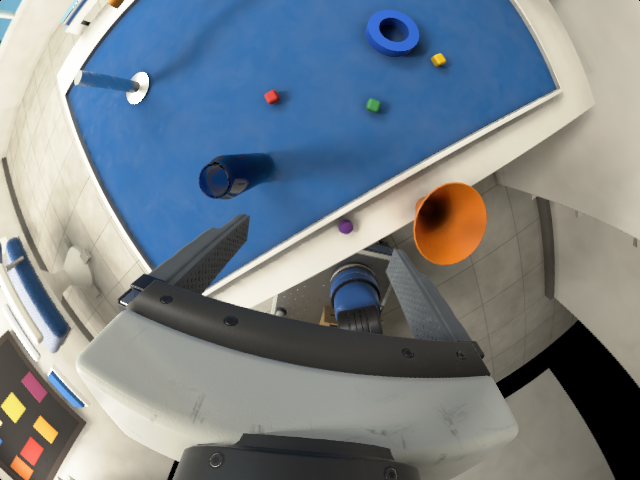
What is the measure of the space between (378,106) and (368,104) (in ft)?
0.041

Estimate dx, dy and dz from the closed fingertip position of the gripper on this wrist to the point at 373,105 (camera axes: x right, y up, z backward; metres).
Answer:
(0.065, 0.169, -0.050)

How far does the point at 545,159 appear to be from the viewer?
2.116 ft

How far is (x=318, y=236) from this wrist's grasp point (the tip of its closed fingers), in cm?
14.4

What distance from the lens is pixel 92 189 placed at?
1.225 meters

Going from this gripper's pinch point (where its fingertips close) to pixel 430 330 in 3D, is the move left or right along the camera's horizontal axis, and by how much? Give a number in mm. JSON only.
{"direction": "right", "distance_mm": 60}

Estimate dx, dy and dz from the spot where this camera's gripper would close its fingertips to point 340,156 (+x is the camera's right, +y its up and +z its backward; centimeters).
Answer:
(2.6, 11.2, -9.1)

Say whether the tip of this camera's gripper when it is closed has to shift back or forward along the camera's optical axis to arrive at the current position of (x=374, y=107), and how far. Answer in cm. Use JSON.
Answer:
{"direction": "forward", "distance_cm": 5.1}

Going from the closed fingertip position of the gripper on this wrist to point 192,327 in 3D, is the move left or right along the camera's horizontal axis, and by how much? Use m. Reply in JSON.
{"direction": "left", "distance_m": 0.038}

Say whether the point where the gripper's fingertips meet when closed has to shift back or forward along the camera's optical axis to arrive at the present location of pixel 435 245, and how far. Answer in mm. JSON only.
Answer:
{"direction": "forward", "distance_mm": 77}

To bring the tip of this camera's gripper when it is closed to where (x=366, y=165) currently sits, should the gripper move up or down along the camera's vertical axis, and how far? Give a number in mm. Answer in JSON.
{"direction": "up", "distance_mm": 102}

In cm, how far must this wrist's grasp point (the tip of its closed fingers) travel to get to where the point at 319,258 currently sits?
15.8

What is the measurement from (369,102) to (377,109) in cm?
1.3

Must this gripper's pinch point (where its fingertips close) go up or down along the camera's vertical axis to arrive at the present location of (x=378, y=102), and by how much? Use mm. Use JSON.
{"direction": "up", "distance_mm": 173}

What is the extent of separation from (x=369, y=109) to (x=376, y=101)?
1.4 cm

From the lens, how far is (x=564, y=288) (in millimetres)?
1137

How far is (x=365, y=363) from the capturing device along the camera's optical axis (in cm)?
6.4

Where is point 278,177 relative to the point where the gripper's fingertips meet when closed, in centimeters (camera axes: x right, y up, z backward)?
(-5.6, 8.8, -10.3)

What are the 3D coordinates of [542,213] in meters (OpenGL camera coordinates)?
(1.502, 0.179, -1.126)

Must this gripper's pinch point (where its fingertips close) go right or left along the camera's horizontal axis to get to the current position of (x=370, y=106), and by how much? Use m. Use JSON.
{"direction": "right", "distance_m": 0.062}
